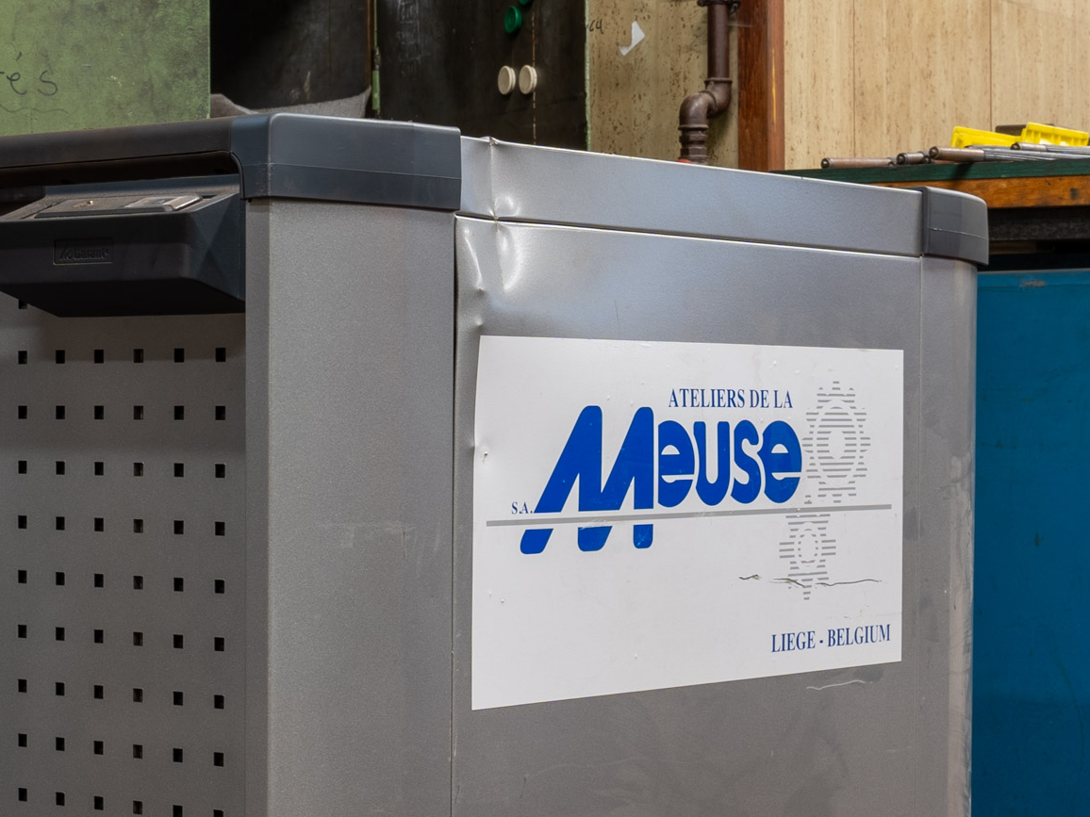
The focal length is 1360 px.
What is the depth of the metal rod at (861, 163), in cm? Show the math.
Edge pixels: (820, 163), (893, 161)
True size ≈ 12.4 cm
Apparent size = √((893 − 820)² + (163 − 161)²) = 73 px
Distance = focal length × true size ÷ apparent size = 1360 × 12.4 ÷ 73 = 231.0 cm
